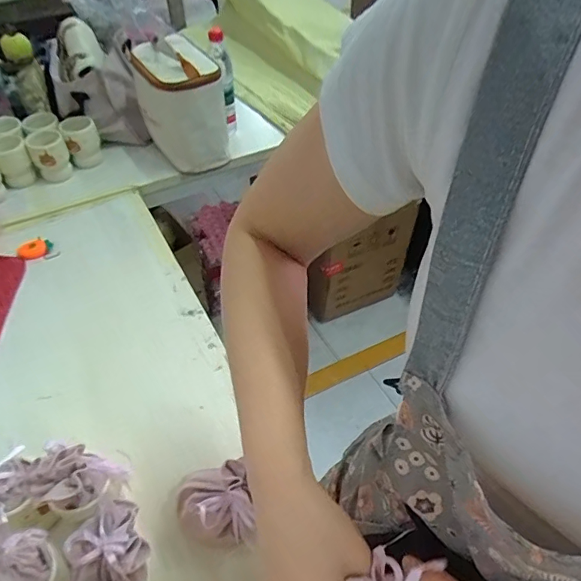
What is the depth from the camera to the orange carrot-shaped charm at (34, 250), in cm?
90.5
